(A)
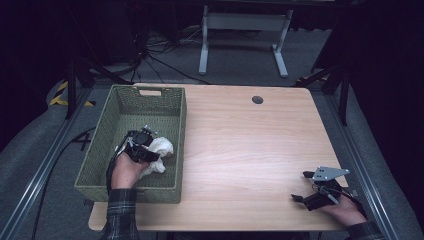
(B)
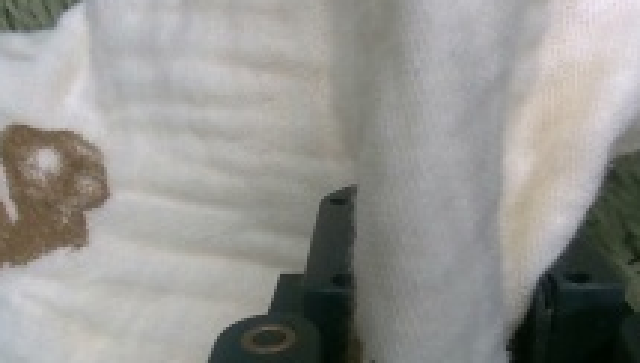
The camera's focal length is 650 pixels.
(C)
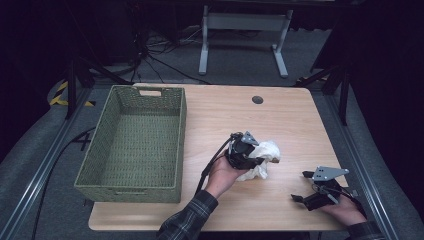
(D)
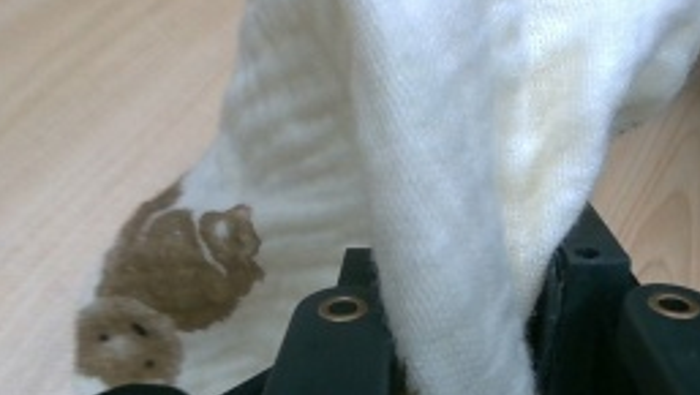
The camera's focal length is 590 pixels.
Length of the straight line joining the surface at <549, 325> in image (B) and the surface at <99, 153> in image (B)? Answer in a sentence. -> It comes to 8.5 cm.
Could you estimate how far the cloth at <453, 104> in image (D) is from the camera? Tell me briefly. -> Looks like 7.5 cm.
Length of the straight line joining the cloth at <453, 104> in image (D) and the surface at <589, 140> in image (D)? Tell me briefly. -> Approximately 2.7 cm.
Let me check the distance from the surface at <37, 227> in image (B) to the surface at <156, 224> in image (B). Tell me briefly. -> About 2.1 cm apart.
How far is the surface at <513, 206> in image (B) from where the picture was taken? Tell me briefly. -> Estimated at 8.7 cm.
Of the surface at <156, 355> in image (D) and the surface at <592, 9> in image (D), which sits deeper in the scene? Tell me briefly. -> Probably the surface at <156, 355> in image (D).
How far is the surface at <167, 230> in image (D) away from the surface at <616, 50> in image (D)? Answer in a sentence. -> My estimate is 10.4 cm.
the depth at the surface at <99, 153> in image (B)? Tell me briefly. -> Looks like 12.2 cm.
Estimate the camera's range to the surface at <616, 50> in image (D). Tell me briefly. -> About 8.7 cm.
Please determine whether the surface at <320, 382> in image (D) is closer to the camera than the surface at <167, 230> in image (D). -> Yes
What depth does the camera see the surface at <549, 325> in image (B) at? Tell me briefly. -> Estimated at 7.8 cm.
